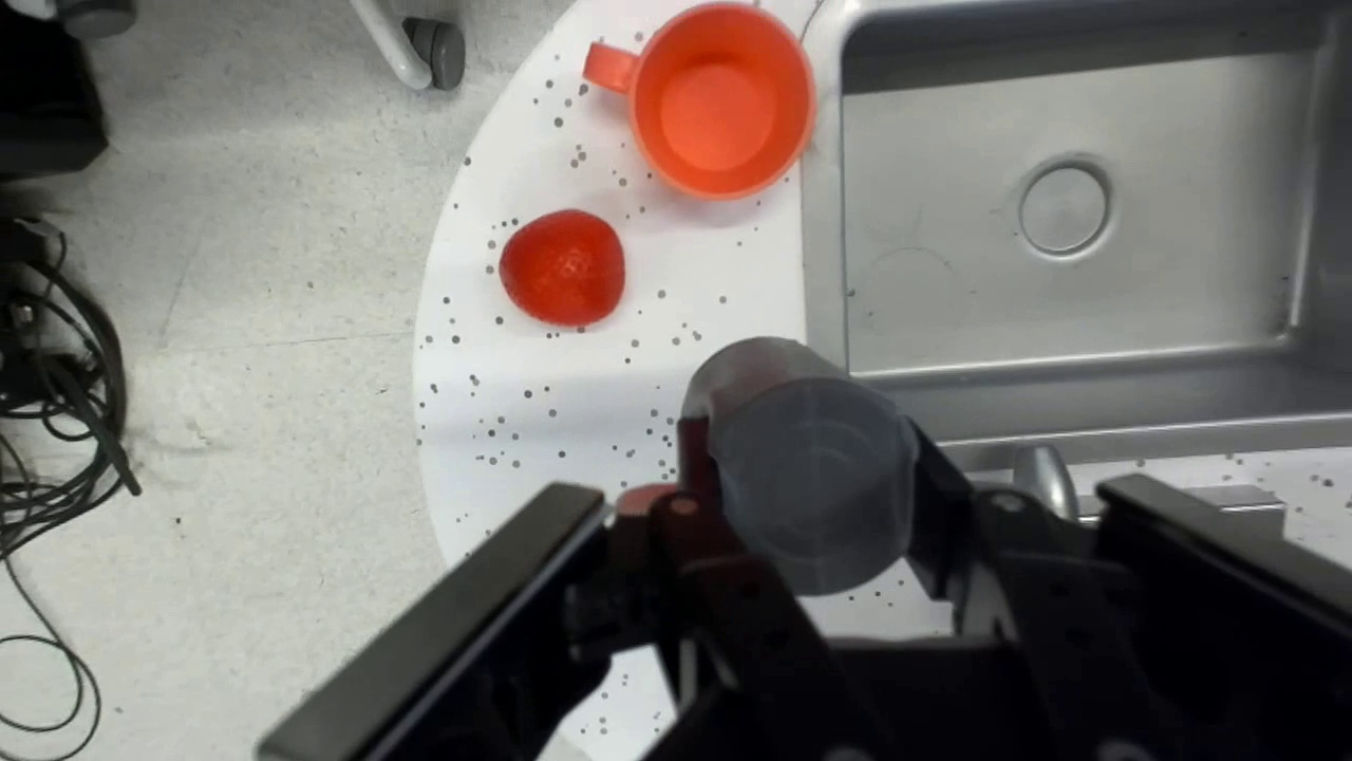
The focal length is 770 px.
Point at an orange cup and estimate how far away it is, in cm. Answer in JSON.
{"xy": [721, 110], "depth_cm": 27.7}
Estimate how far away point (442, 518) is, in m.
0.325
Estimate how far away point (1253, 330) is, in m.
0.355
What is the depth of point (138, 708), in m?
1.034
